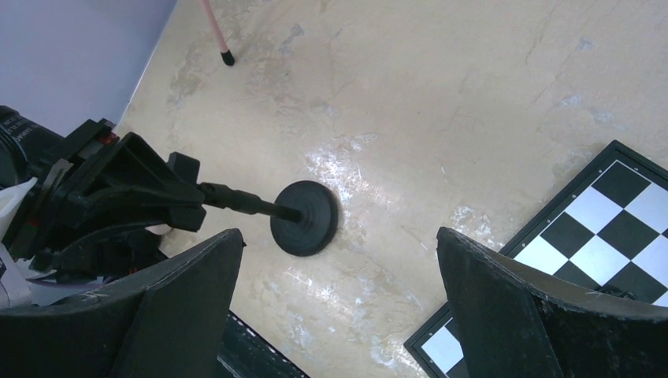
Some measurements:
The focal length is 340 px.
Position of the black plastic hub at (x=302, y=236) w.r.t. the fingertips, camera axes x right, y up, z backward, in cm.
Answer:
(-5.1, -3.5, -33.8)
